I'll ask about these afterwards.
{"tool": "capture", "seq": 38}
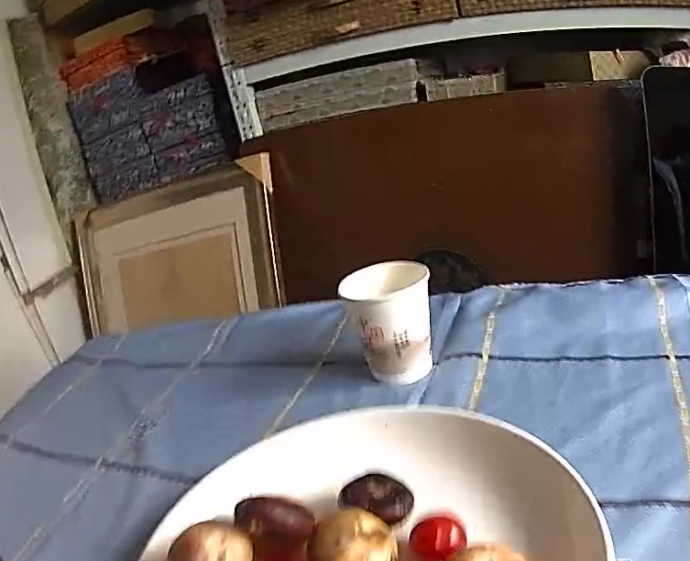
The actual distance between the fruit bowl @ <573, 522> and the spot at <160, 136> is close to 60.3 inches.
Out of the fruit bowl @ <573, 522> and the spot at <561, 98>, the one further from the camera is the spot at <561, 98>.
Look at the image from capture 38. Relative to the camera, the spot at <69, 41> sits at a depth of 60.4 inches.
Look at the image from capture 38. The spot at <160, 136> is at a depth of 60.2 inches.
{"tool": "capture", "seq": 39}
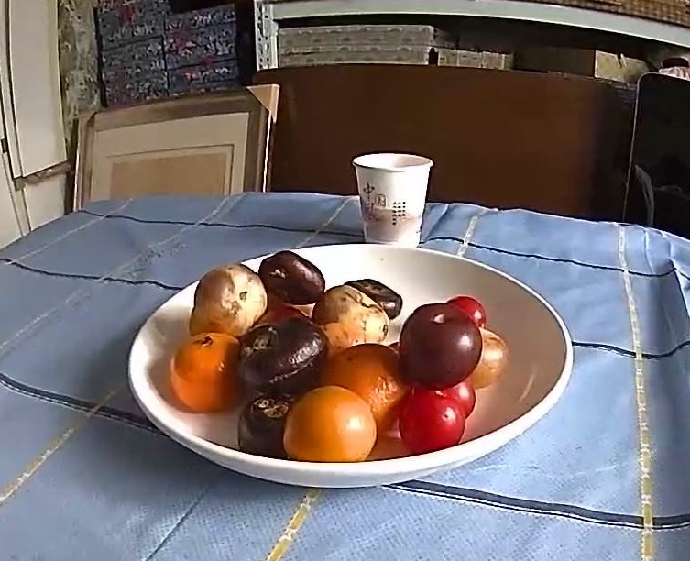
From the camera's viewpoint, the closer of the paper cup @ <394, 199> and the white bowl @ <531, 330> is the white bowl.
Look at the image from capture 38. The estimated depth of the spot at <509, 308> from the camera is 20.1 inches.
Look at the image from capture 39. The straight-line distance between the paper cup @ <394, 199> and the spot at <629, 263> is 9.4 inches.
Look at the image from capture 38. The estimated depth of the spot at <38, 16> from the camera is 56.9 inches.
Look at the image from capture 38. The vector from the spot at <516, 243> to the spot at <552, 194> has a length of 5.5 inches.
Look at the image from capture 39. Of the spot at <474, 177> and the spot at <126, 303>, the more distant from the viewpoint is the spot at <474, 177>.
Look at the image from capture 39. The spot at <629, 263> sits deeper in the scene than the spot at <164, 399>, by 8.6 inches.
